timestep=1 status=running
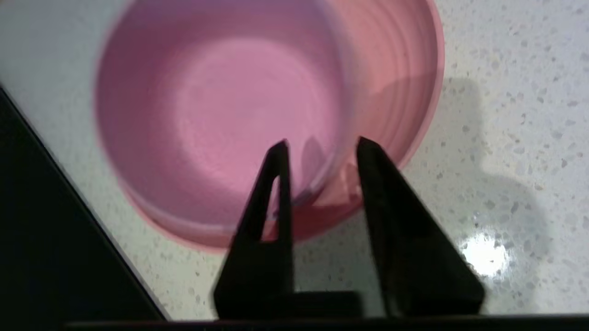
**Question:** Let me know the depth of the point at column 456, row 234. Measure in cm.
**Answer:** Looks like 14.4 centimeters.

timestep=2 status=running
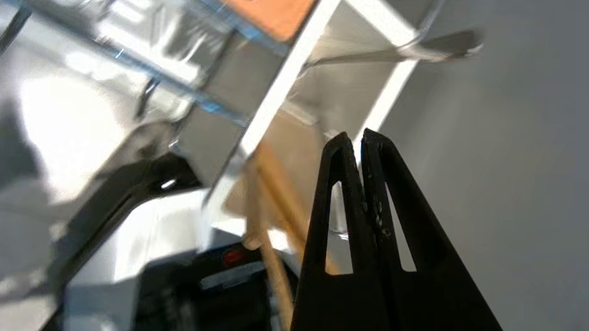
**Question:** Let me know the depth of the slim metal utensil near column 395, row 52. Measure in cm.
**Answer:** The slim metal utensil near column 395, row 52 sits about 25.2 centimeters away.

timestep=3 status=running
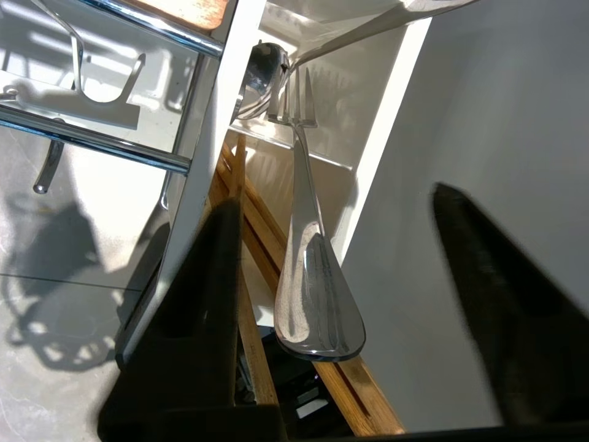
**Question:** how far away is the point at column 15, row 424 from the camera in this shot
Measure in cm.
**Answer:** Somewhere near 75.3 centimeters.

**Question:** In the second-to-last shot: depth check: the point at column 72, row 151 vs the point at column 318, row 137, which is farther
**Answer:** The point at column 72, row 151 is farther.

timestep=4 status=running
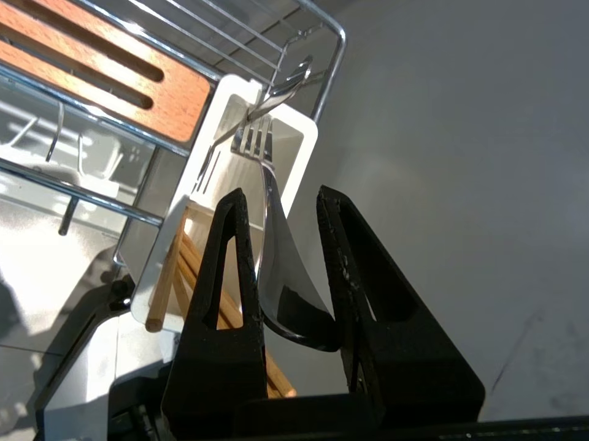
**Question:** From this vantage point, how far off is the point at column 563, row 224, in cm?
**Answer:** Roughly 17.1 centimeters from the viewpoint.

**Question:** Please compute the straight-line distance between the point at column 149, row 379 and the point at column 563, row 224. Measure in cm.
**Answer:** Around 56.6 centimeters.

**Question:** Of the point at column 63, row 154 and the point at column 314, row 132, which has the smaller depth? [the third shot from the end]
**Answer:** It's the point at column 314, row 132.

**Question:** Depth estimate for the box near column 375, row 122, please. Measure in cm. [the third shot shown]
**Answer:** The box near column 375, row 122 sits about 17.0 centimeters away.

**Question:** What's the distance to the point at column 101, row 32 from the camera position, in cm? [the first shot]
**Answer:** It's 26.7 centimeters away.

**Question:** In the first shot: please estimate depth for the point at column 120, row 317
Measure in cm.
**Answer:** Approximately 18.4 centimeters.

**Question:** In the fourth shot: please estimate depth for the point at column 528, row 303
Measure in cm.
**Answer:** About 17.1 centimeters from the camera.

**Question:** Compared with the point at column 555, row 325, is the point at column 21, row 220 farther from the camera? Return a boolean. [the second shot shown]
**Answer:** True

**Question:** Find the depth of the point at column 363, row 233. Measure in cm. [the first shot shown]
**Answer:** Roughly 15.7 centimeters.

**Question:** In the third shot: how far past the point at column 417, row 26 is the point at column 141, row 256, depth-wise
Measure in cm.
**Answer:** The point at column 141, row 256 sits 57.0 centimeters further back.

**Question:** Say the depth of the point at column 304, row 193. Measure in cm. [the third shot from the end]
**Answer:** I'd say 27.5 centimeters.

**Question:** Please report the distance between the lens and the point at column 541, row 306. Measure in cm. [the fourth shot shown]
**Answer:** I'd say 16.7 centimeters.

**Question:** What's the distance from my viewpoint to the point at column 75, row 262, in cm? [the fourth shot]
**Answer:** Its depth is about 71.1 centimeters.

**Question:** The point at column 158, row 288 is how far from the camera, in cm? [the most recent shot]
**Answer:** 22.3 centimeters.

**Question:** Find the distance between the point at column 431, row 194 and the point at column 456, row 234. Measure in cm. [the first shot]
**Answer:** Roughly 2.3 centimeters in a straight line.

